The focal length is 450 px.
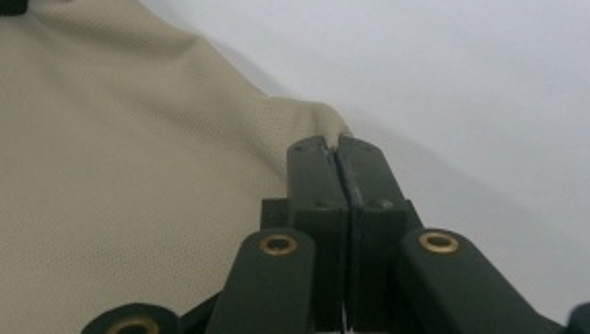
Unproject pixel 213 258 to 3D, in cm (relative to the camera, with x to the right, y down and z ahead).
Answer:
(-2.1, 2.4, 11.7)

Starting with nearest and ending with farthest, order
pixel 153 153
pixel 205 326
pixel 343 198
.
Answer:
pixel 205 326
pixel 343 198
pixel 153 153

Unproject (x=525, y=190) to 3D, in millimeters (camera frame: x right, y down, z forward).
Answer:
(63, 7, 121)

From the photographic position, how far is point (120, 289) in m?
0.117

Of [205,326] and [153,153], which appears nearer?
[205,326]

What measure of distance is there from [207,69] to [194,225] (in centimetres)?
5.1

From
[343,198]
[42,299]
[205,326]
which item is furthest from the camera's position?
[42,299]

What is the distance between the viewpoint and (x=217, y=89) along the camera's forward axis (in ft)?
0.455

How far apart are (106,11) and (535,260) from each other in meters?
0.161

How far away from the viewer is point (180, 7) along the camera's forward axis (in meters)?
0.179

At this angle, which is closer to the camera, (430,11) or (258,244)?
(258,244)

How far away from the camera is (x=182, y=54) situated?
0.155 m

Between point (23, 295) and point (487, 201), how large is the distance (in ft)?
0.423

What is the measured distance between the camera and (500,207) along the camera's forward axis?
12.0 centimetres

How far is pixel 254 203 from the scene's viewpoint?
0.126m

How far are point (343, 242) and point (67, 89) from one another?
0.128 metres

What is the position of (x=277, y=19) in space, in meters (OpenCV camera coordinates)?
(-0.006, -0.053, 0.165)

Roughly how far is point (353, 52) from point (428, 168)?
0.049 metres

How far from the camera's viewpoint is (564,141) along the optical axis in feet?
0.412

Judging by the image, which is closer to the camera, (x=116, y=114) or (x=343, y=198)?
(x=343, y=198)

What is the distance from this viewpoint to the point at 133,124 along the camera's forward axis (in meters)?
0.149

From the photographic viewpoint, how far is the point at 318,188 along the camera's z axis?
0.087 m

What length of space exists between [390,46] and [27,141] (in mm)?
127
